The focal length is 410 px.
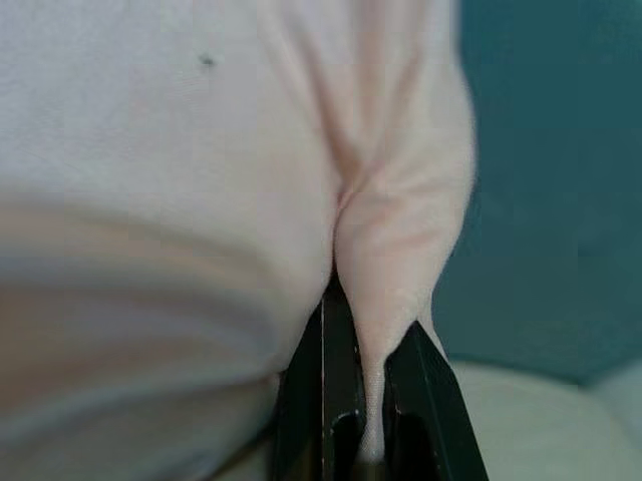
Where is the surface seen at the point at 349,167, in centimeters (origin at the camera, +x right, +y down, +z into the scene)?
(0.7, -1.6, 9.8)

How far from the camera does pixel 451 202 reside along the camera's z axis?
9.7 centimetres

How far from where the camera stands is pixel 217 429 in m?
0.07

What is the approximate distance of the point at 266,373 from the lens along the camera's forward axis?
0.07m

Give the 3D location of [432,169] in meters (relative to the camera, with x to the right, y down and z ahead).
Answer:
(0.027, -0.016, 0.098)

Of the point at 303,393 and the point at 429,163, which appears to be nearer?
the point at 303,393

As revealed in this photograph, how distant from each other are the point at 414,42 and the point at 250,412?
9.4 cm

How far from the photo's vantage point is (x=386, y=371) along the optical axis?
71mm

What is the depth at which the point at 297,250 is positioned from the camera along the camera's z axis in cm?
8.6

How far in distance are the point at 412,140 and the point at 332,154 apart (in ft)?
0.07

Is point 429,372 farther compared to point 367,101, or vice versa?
point 367,101

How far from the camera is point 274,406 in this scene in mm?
74

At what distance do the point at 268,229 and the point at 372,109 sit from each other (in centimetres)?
4.2

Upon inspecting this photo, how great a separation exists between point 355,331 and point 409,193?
3.5cm

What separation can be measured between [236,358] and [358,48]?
78 millimetres

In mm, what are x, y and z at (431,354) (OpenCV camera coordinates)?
(20, 22, 74)

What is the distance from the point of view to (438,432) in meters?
0.06

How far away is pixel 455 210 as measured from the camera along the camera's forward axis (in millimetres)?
97

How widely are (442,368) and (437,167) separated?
0.05 m

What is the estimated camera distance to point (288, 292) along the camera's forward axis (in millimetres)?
81
